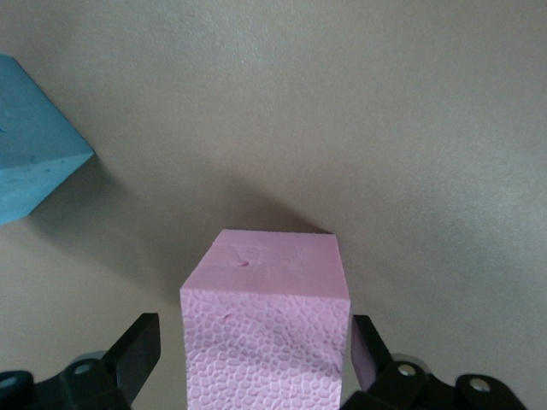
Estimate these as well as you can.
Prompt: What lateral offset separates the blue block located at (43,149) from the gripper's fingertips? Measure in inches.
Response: Around 3.6 inches to the left.

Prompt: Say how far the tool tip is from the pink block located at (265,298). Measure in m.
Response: 0.057 meters.

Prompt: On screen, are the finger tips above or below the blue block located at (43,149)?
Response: The finger tips appear below the blue block located at (43,149) in the image.

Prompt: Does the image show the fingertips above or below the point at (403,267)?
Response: The fingertips appear below the point at (403,267) in the image.

